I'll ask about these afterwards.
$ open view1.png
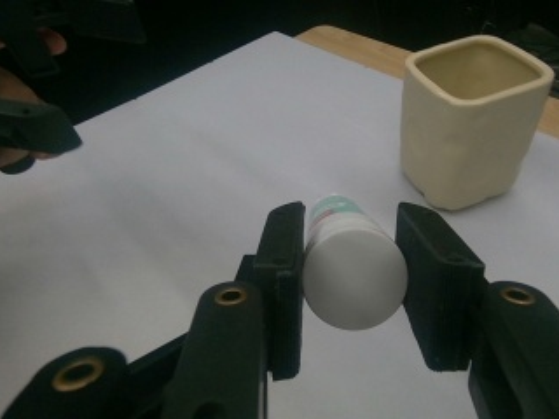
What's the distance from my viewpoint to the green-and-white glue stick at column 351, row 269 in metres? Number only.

0.082

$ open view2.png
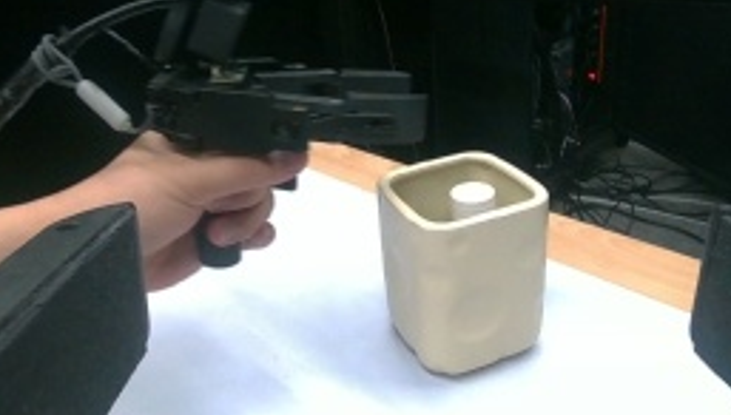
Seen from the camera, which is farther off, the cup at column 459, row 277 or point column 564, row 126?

point column 564, row 126

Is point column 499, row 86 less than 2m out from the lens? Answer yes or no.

Yes

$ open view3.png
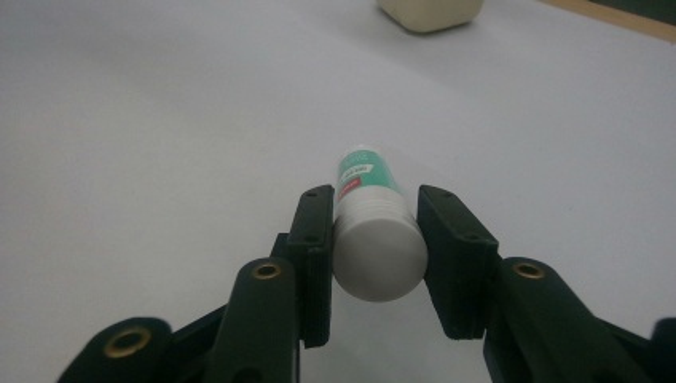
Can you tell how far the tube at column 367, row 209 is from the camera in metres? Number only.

0.089

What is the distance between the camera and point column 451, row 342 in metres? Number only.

0.142

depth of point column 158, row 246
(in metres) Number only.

0.167

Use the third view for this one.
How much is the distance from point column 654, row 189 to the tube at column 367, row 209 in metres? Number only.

0.206

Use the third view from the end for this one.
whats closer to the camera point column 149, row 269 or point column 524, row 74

point column 524, row 74

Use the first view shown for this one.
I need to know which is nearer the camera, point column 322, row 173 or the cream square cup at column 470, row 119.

cream square cup at column 470, row 119

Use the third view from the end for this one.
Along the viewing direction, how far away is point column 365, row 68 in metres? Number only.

0.495

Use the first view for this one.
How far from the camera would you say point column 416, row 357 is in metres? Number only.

0.235

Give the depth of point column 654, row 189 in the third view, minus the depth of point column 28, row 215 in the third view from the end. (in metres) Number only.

-0.198

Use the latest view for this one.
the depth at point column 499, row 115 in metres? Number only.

0.238

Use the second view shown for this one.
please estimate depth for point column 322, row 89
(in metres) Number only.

0.347

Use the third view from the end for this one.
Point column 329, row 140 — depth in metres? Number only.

0.403

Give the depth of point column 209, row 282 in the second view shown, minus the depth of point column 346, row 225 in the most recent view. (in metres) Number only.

0.397

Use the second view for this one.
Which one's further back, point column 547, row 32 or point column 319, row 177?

point column 547, row 32

